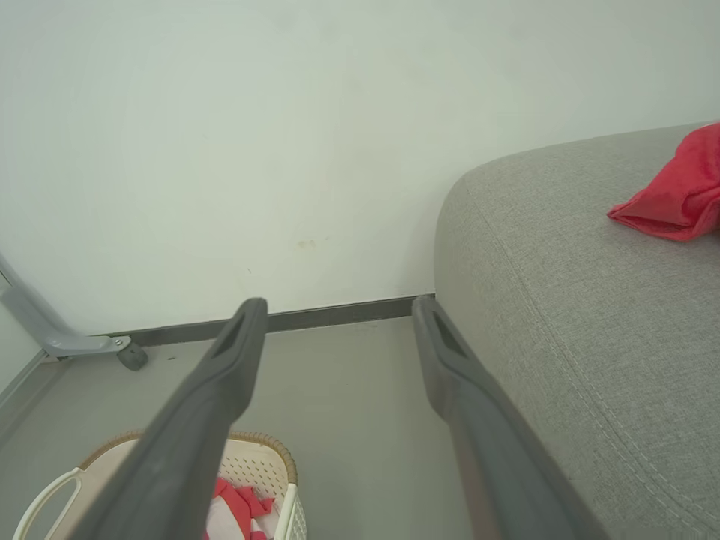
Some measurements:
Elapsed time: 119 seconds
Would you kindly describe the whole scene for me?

The view is of a plain room with a pale wall, a dark baseboard and a grey floor. A grey upholstered piece of furniture with red fabric on it stands on the right, while a cream basket containing red and white cloth sits at the lower left. Two dark gripper fingers reach into the view, and a metal leg with a caster is at the far left.

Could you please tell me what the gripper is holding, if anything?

Nothing; it is empty.

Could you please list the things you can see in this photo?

I can see a grey upholstered piece of furniture, red fabric, a cream basket with cloth inside, a metal leg with a caster wheel, a pale wall, a grey floor and two gripper fingers.

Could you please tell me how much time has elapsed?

The elapsed time is 119 seconds.

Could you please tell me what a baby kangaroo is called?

A baby kangaroo is called a joey.

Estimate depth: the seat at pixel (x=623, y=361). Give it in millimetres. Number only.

208

